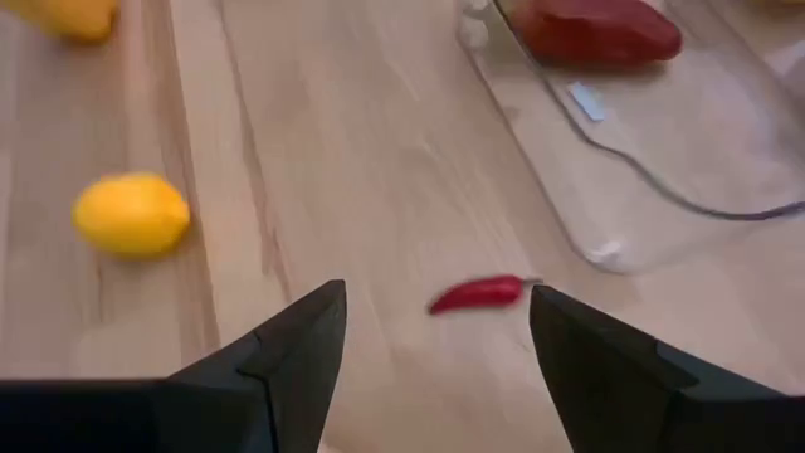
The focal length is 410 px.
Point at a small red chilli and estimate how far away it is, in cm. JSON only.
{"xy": [493, 291], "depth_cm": 22.7}
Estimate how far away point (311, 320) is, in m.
0.079
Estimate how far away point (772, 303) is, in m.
0.215
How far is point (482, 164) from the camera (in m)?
0.265
